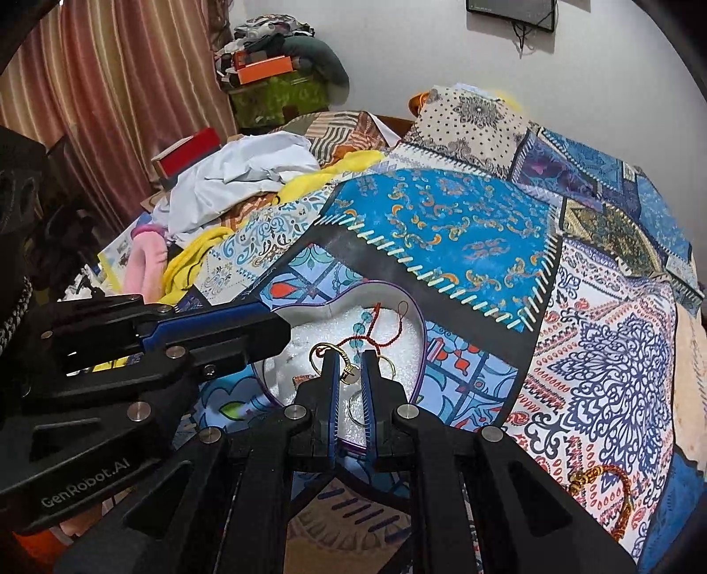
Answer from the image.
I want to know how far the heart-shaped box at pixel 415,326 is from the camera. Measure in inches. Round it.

About 6 in.

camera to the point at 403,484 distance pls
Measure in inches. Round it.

About 4 in.

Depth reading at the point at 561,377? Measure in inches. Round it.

About 5 in.

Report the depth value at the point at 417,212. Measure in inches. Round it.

About 9 in.

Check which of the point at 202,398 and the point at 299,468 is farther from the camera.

The point at 202,398.

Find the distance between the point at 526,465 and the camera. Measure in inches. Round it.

About 2 in.

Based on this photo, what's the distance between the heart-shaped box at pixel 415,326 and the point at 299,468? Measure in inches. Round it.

About 4 in.

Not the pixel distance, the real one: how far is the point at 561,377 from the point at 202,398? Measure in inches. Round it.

About 9 in.

